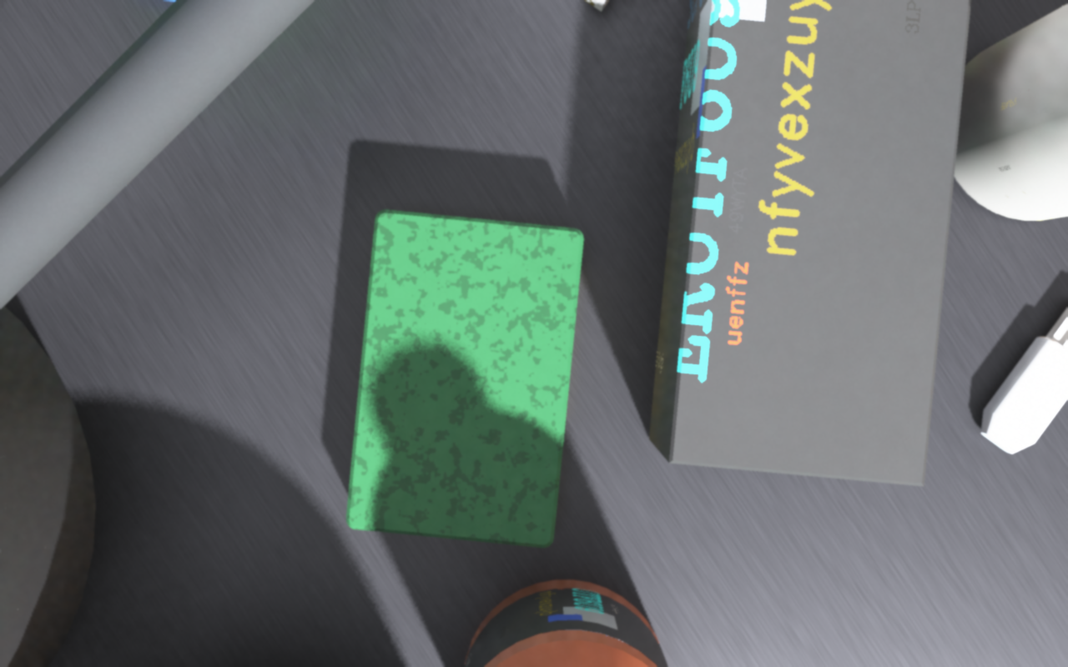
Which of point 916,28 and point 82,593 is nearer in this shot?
point 916,28

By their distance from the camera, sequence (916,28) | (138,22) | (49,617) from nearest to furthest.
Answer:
(916,28) → (49,617) → (138,22)

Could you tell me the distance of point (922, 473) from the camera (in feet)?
1.355

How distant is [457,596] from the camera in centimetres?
48.6

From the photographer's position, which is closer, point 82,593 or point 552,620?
point 552,620

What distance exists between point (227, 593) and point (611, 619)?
4.77 inches

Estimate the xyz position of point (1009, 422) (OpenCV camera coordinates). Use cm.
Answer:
(13.5, 2.5, 47.2)

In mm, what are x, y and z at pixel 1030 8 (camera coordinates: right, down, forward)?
(144, -95, 483)

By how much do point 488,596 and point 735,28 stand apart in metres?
0.182

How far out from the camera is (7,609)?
0.400m

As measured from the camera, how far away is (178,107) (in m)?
0.377

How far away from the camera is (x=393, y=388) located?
45.9 centimetres

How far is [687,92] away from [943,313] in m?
0.101

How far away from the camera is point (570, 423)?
19.11 inches

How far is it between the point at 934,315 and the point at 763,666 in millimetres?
131

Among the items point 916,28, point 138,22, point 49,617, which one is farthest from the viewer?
point 138,22

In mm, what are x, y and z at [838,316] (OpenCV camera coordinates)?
(76, -4, 412)

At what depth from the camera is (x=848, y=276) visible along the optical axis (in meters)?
0.412

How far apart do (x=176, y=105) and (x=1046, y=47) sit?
20.1 centimetres

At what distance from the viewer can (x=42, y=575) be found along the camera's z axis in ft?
1.412

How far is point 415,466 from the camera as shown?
460 millimetres

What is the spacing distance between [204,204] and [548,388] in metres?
0.116

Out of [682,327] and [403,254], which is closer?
[682,327]
